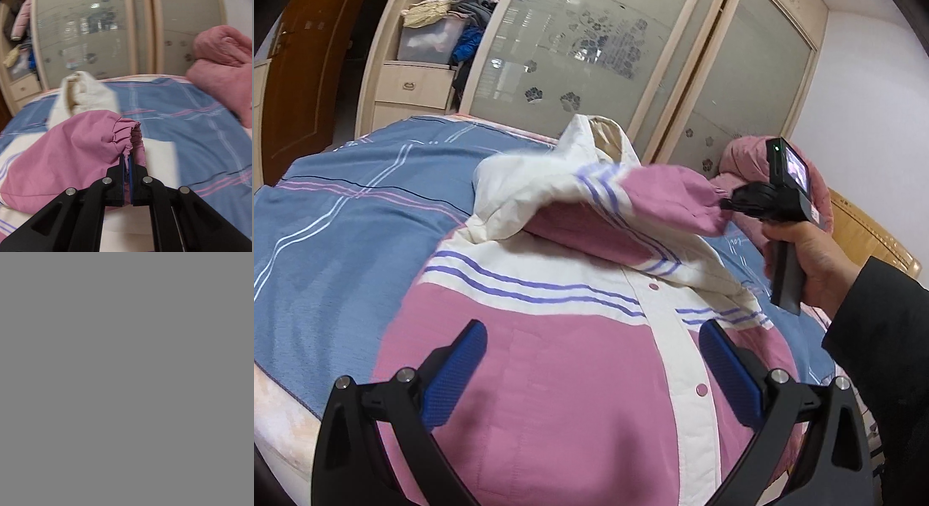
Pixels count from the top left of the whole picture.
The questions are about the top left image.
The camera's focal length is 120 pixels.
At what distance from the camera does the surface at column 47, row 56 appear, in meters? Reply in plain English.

The camera is separated from the surface at column 47, row 56 by 0.70 m.

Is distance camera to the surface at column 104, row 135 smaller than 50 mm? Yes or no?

no

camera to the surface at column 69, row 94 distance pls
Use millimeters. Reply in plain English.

The surface at column 69, row 94 is at a depth of 370 mm.

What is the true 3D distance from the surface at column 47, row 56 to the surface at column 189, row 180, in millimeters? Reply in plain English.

The surface at column 189, row 180 lies at a distance from the surface at column 47, row 56 of about 1151 mm.

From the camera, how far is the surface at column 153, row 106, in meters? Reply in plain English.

The surface at column 153, row 106 lies at roughly 0.50 m from the camera.

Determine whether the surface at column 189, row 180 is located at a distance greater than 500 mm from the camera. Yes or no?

no

